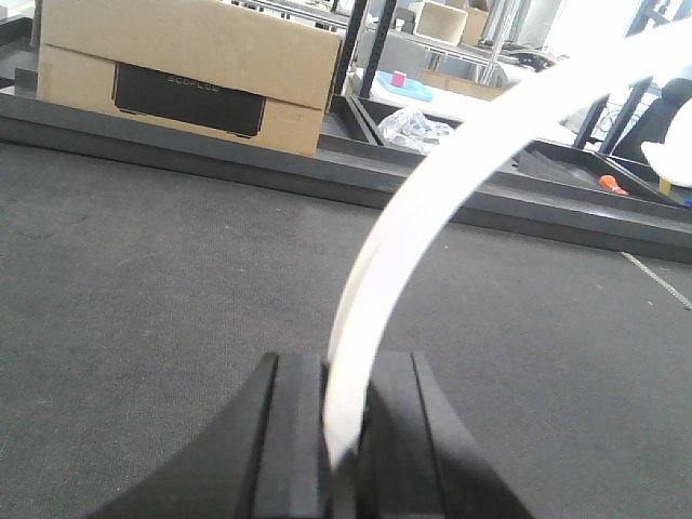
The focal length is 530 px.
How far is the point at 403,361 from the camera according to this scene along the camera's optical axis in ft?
0.35

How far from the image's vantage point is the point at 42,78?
837mm

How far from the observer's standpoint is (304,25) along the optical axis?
0.86 metres

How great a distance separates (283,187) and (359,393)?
2.925 ft

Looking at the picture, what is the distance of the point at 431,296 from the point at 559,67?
0.73 meters

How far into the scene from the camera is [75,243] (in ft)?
2.22

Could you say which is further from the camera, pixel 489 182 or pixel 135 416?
pixel 489 182

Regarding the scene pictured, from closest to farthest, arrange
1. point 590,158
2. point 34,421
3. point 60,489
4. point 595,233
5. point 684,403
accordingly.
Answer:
point 60,489
point 34,421
point 684,403
point 595,233
point 590,158

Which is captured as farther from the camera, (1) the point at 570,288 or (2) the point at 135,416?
(1) the point at 570,288

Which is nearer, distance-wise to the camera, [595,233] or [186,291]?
[186,291]

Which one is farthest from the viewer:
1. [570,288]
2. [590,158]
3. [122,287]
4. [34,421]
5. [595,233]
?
[590,158]

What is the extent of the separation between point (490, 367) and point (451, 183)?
65.0cm

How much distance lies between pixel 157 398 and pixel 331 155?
30.27 inches

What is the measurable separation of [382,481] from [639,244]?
128.6 centimetres

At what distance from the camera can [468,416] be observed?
1.972 ft

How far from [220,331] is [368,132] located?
107.5 cm

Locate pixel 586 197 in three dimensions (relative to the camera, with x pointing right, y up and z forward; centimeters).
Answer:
(61.0, 9.4, 129.7)

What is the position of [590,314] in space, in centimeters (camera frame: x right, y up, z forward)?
(42.6, -12.9, 89.2)

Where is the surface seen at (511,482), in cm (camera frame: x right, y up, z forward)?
(17.6, -24.4, 53.2)

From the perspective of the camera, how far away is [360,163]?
1.17m

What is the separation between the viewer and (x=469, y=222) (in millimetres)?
1074

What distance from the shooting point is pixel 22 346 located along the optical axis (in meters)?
0.51

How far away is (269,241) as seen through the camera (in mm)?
811
